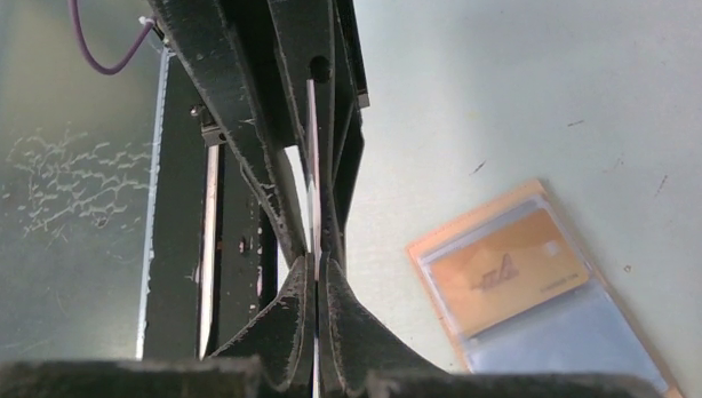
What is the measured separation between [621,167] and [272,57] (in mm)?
259

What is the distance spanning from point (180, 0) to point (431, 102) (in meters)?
0.272

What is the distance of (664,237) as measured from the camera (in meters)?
0.311

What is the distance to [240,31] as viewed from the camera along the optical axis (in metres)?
0.168

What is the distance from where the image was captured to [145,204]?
475mm

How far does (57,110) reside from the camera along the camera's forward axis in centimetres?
57.9

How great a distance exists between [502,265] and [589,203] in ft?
0.231

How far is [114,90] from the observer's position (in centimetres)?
54.9

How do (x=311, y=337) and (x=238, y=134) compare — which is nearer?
(x=311, y=337)

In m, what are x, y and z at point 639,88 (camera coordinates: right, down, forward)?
(0.195, -0.074, 0.345)

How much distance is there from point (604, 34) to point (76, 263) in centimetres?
51.3

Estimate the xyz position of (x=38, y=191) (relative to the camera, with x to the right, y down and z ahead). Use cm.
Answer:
(-36.0, -0.9, 54.5)

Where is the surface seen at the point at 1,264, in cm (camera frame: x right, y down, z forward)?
(-39.5, 7.4, 52.9)

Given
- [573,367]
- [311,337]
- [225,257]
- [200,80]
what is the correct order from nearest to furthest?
[311,337] < [200,80] < [573,367] < [225,257]

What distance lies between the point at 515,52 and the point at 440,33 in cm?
6.4

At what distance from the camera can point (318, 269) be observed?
5.32 inches

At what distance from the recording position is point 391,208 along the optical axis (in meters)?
0.383

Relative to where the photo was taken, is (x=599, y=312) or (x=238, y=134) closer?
(x=238, y=134)

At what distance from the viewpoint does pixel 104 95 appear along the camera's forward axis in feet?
1.814

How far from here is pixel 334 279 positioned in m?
0.123

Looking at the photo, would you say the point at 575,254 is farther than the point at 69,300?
No

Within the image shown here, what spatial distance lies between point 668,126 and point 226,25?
0.299 metres

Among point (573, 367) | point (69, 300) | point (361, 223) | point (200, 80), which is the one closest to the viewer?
point (200, 80)
